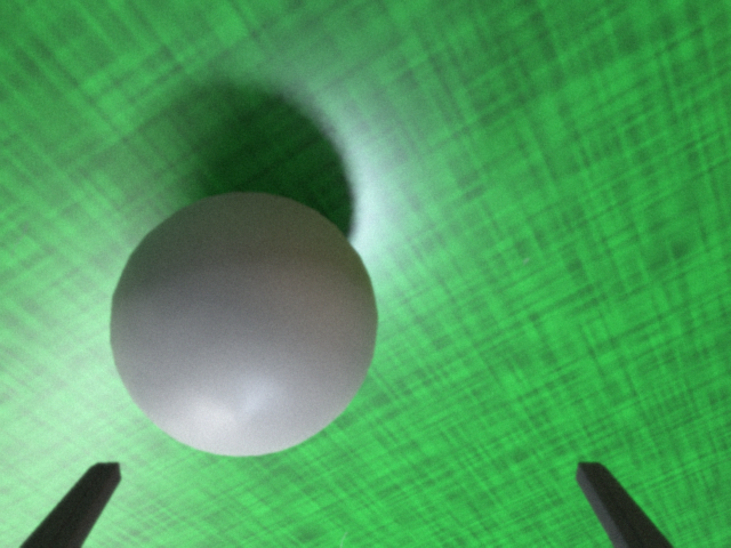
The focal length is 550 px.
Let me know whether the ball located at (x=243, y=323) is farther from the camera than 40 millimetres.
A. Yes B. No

A.

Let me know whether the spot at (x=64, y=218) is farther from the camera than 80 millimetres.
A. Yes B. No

A.

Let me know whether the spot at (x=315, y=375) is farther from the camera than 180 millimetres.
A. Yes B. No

B.

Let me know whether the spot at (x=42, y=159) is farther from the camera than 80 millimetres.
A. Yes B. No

A.

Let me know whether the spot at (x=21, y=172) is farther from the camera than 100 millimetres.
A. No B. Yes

B.

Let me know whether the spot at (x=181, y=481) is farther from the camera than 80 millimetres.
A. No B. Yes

B.

